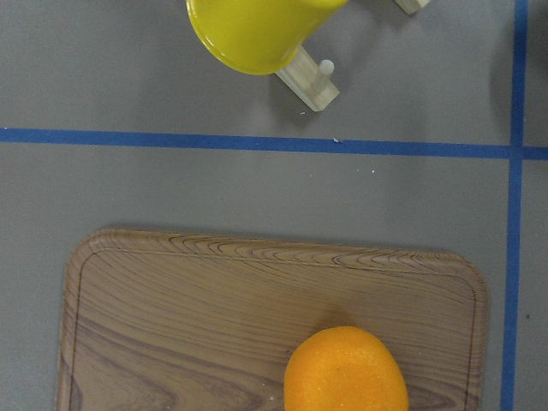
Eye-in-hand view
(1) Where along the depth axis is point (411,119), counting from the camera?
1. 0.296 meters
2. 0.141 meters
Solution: 1
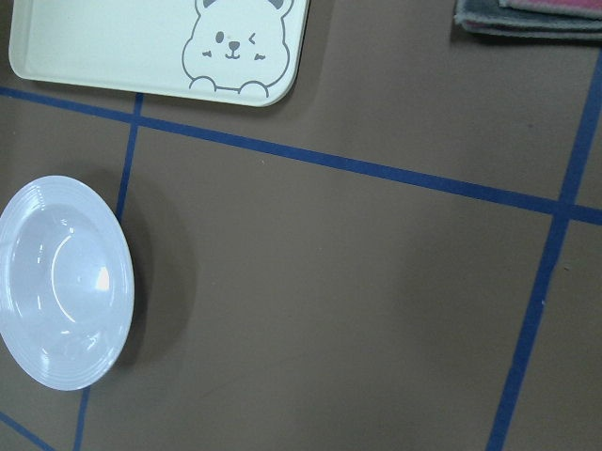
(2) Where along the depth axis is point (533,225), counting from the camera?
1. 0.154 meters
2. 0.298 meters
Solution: 2
